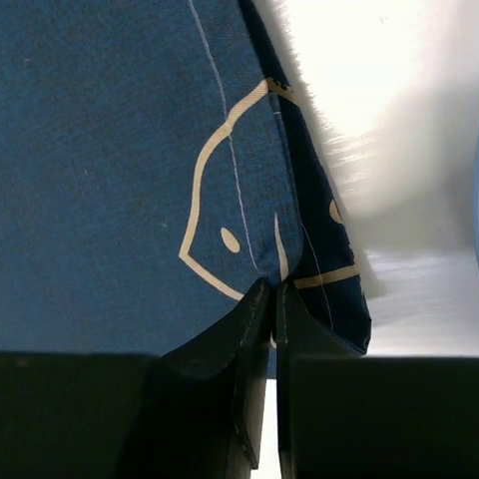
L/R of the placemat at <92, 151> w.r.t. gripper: Left.
